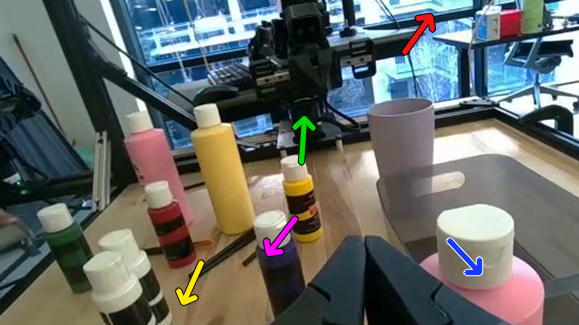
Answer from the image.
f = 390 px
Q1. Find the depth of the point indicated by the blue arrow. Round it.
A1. 13 cm

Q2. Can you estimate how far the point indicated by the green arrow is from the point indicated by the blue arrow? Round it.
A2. 62 cm

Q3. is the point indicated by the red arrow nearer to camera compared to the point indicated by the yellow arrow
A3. No

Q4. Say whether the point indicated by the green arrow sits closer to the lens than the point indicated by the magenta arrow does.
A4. No

